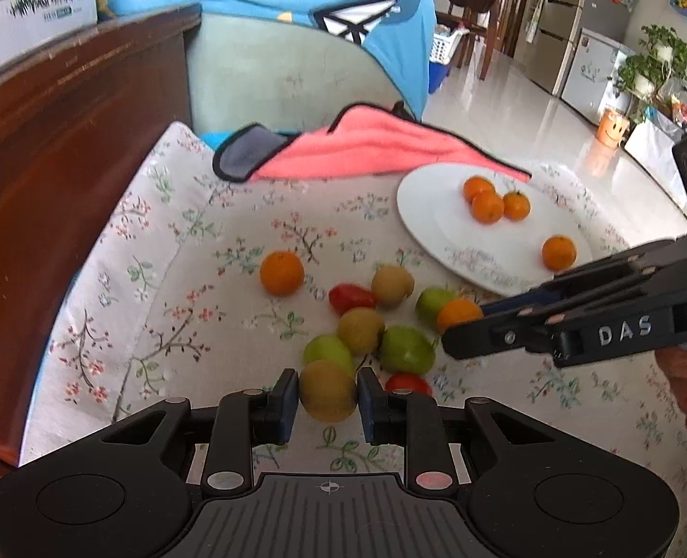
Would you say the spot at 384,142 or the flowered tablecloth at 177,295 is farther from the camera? the spot at 384,142
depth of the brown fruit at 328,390 roughly 13.3 centimeters
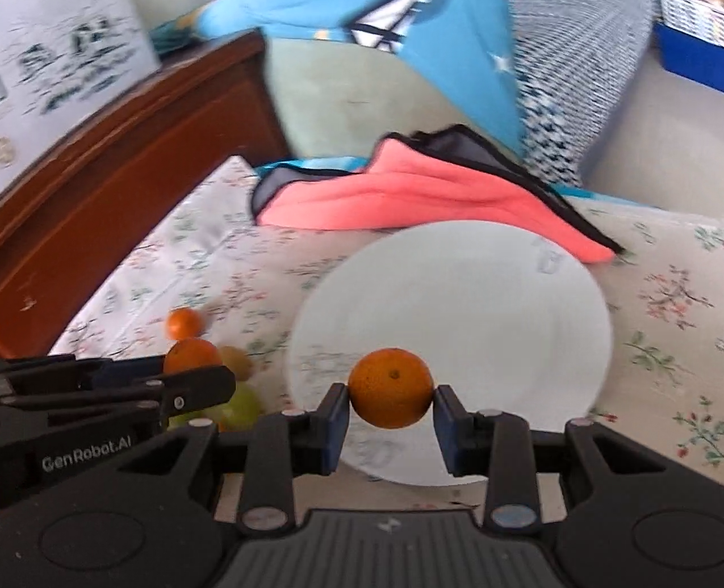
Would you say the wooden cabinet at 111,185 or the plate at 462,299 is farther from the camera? the wooden cabinet
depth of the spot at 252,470 roughly 7.0 centimeters
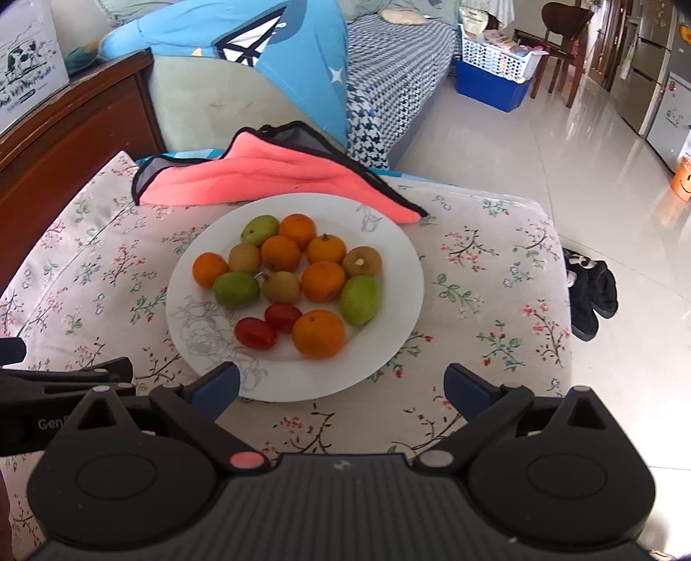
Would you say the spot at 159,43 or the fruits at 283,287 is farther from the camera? the spot at 159,43
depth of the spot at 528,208 roughly 31.4 centimeters
